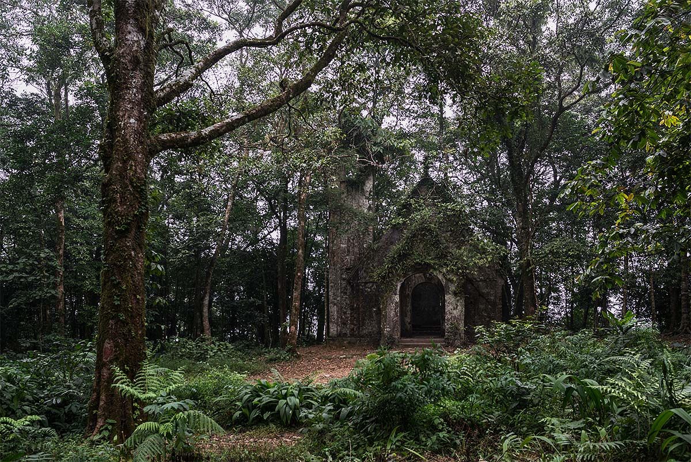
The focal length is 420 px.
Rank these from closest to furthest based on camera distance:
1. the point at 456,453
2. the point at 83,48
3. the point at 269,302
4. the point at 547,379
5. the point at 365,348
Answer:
the point at 456,453 → the point at 547,379 → the point at 83,48 → the point at 365,348 → the point at 269,302

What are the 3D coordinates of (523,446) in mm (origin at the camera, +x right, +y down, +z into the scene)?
(1577, 1912, 3758)

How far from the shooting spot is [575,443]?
3291mm

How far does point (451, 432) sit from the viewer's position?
168 inches

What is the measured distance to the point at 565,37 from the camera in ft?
44.2

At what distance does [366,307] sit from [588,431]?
46.5 feet

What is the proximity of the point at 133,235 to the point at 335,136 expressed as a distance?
1024 centimetres

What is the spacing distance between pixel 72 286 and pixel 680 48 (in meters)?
19.9

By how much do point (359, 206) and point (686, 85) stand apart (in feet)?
49.5

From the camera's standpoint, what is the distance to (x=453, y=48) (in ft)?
20.1

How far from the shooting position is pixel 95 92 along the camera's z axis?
12820 mm

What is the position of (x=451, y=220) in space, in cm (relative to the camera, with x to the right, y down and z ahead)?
(394, -39, 1578)

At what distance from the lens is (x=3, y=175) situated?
710 inches

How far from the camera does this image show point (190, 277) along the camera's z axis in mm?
21188

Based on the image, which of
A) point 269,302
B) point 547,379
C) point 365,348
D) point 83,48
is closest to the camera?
point 547,379

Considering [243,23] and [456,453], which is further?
[243,23]

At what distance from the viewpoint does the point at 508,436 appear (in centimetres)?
385

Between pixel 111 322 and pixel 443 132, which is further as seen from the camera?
pixel 443 132

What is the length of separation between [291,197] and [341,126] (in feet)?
12.2

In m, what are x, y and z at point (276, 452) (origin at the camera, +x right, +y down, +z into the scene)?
(-0.68, 2.16, 4.13)

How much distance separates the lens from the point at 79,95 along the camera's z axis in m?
13.0

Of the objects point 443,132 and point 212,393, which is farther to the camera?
point 443,132

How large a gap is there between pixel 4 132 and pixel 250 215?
8973 mm
